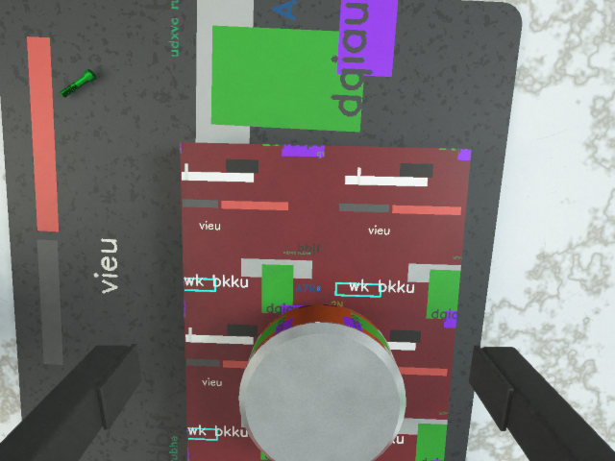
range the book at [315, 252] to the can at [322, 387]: 2.8 inches.
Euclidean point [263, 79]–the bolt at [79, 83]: 4.3 inches.
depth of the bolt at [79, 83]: 8.3 inches.
